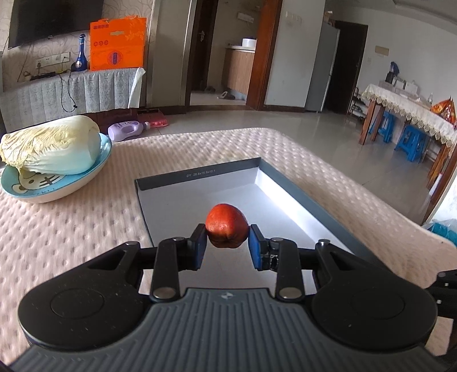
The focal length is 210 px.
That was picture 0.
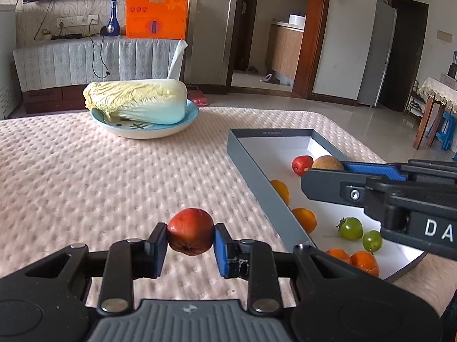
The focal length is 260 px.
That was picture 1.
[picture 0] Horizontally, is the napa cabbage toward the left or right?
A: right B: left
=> B
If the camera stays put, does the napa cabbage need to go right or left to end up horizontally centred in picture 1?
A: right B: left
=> A
